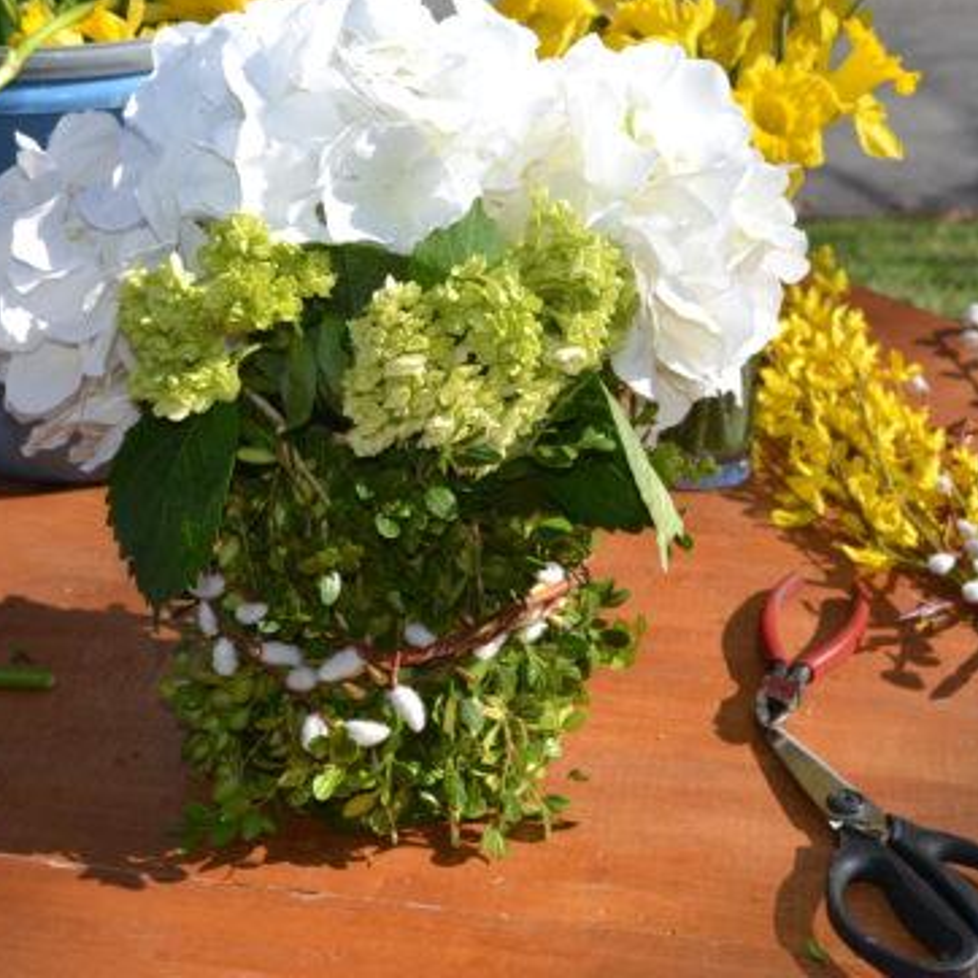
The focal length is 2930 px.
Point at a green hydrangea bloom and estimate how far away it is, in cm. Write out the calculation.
Pixel: (484, 341)
Edges: (347, 436), (620, 255)
Apparent size = √((620 − 347)² + (436 − 255)²) = 328 px
Real size ≈ 12.5 cm
Depth = focal length × real size ÷ apparent size = 2930 × 12.5 ÷ 328 = 111.7 cm
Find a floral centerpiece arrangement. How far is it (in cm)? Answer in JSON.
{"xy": [384, 374], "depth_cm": 111.4}
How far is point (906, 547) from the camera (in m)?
1.448
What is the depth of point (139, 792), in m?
1.293
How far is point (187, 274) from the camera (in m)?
1.133
